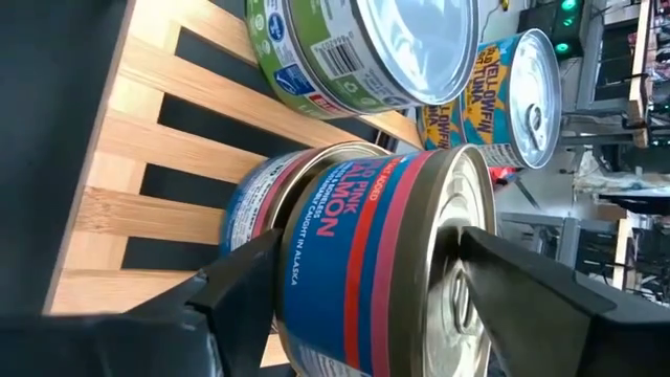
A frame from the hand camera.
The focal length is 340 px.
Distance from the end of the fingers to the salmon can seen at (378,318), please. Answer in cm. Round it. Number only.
3

